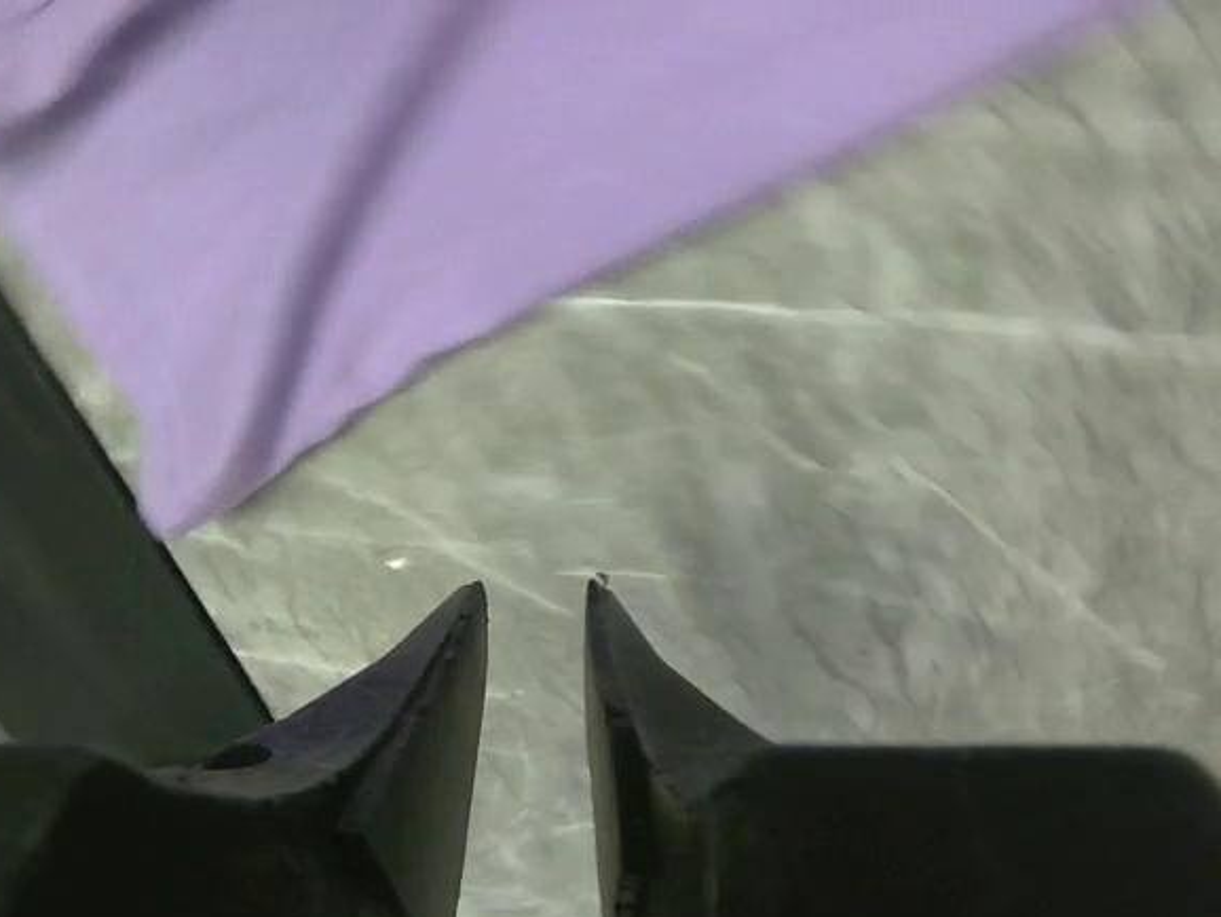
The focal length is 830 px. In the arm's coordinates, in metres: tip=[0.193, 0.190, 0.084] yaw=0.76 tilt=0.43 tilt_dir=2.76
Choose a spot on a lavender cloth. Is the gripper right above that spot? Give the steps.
Lavender cloth: pixel (275, 201)
Where the gripper would land: (597, 443)
Error right in the picture ~ -0.079 m
Error up in the picture ~ 0.057 m
Picture right, in the arm's axes = (cos(yaw), sin(yaw)) = (cos(0.76), sin(0.76)) = (0.725, 0.689)
Picture up, in the arm's axes = (-sin(yaw), cos(yaw)) = (-0.689, 0.725)
Move = error right * picture right + error up * picture up = -0.079 * (0.725, 0.689) + 0.057 * (-0.689, 0.725) = (-0.097, -0.013) m
Target = tip + move = (0.193, 0.190) + (-0.097, -0.013) = (0.096, 0.177) m
Length of the move = sqrt((-0.097)**2 + (-0.013)**2) = 0.098 m
Lined up (within 0.02 m)? 0.098 >= 0.02, so no
